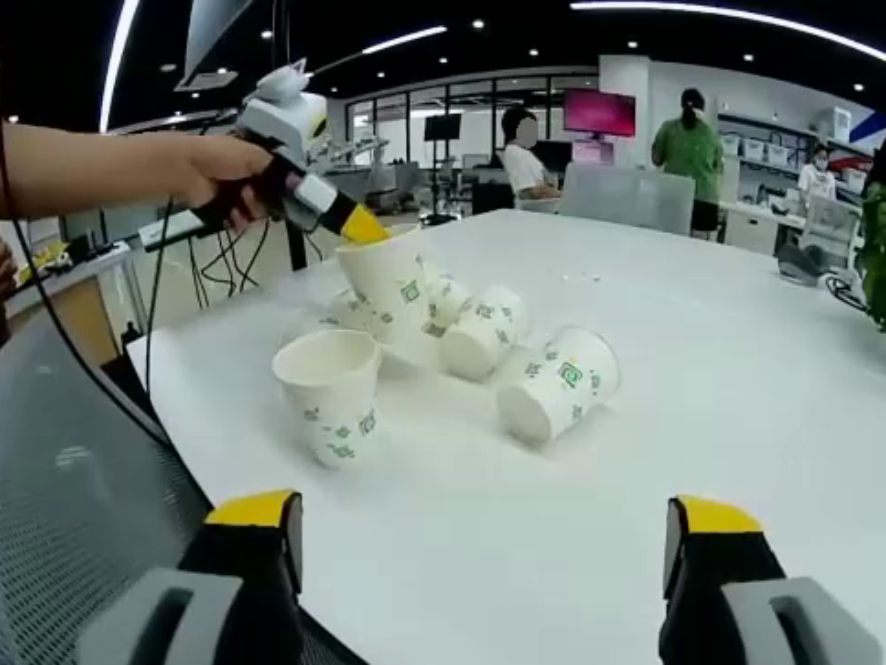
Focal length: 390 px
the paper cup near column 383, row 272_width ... 5.5 cm.
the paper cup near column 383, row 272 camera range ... 29.0 cm.
